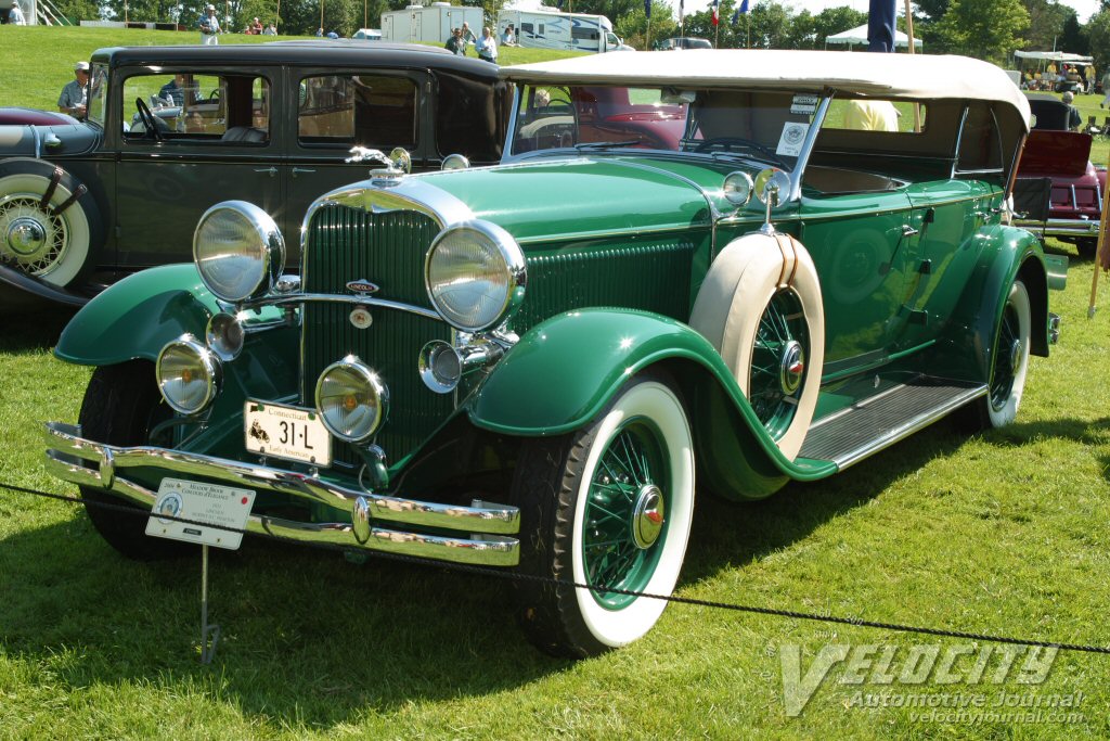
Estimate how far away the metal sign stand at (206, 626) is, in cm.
310.4
